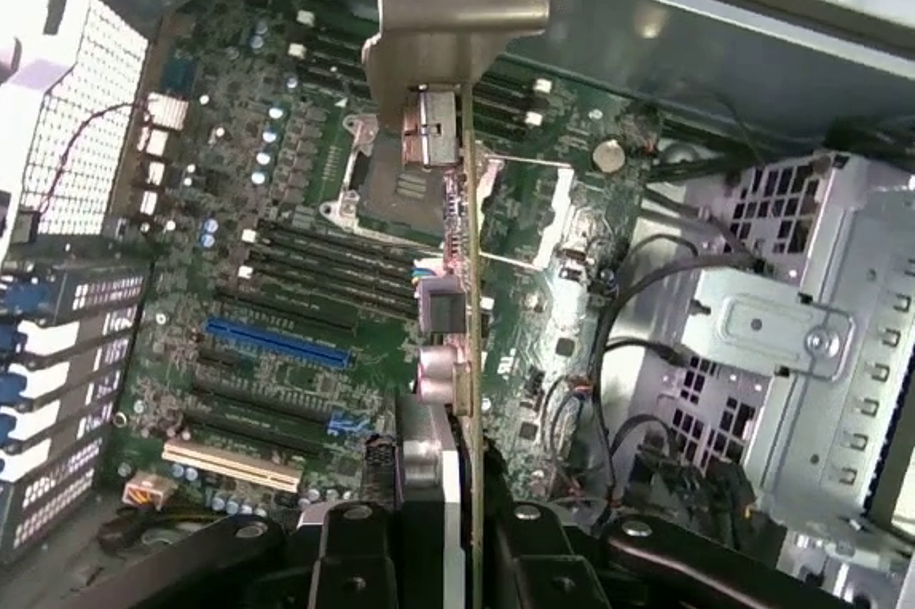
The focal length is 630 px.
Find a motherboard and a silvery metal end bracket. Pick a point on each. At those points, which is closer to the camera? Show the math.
Motherboard: at (294, 227), depth ≈ 38.8 cm
Silvery metal end bracket: at (750, 322), depth ≈ 32.0 cm
Compare the depths: 32.0 < 38.8
Answer: silvery metal end bracket
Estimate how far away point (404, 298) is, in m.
0.393
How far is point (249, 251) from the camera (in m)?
0.388
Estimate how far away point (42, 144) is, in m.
0.250
